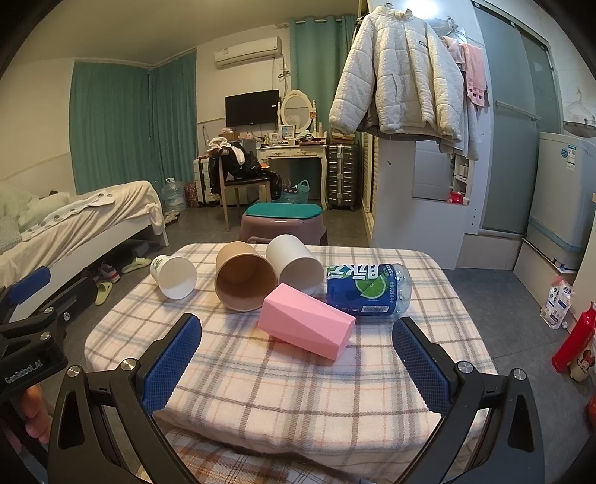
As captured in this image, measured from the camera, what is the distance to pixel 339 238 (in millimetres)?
1776

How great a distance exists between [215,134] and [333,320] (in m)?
3.21

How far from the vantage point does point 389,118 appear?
2.653 ft

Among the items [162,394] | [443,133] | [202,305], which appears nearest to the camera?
[162,394]

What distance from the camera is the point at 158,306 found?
32.1cm

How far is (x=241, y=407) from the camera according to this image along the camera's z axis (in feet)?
0.60

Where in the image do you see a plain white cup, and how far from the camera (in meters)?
(295, 267), 0.320 meters

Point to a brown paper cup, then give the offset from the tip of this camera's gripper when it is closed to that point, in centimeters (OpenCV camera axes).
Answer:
[244,280], offset (-8.9, 1.4, 24.1)

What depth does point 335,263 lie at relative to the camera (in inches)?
17.05

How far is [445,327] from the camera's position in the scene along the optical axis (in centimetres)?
25.7

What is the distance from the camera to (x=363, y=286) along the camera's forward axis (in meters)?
0.27

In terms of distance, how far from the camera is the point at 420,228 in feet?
3.97

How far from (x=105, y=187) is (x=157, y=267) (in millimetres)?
3196

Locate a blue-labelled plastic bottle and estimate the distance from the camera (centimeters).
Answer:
(367,288), 26.9 centimeters

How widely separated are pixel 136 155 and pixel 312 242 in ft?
11.34

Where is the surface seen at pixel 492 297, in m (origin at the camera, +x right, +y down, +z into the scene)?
(1.170, 0.287, 0.993)

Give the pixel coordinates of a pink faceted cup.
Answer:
[306, 325]

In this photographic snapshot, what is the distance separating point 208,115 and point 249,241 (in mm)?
2747

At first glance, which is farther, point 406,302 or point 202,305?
point 202,305

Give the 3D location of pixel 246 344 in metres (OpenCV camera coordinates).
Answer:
(-0.064, 0.117, 0.263)

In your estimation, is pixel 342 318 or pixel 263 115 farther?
pixel 263 115
